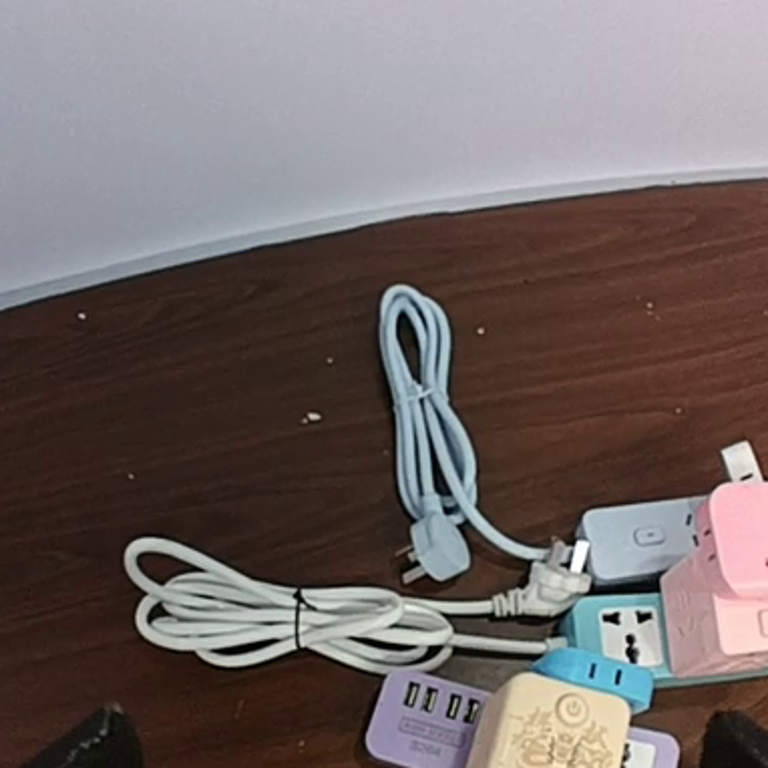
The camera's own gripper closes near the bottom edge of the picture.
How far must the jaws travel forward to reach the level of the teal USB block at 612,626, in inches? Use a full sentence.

The approach depth from the fingertips to the teal USB block at 612,626 is about 7.9 inches.

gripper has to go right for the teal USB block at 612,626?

Yes.

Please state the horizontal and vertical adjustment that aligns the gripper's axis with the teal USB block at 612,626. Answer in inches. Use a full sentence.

It's 4.1 inches to the right and 6.4 inches down in the gripper's frame.

